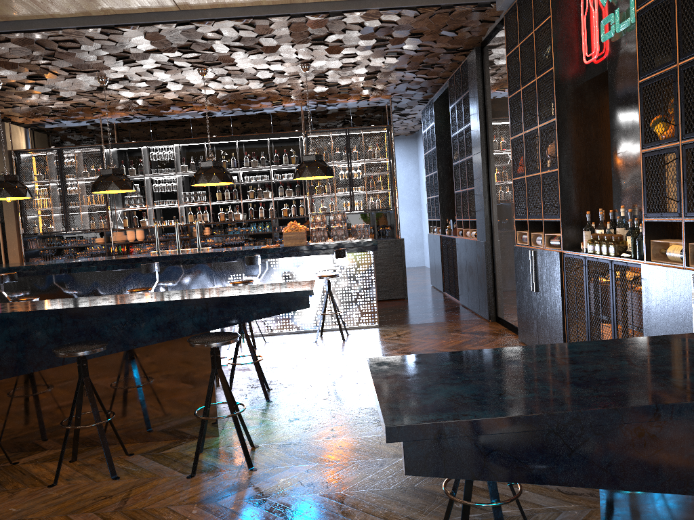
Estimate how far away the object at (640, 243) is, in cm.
397.9
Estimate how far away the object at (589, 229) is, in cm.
480.4
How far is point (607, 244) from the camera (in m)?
4.407
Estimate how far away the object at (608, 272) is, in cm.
508.9
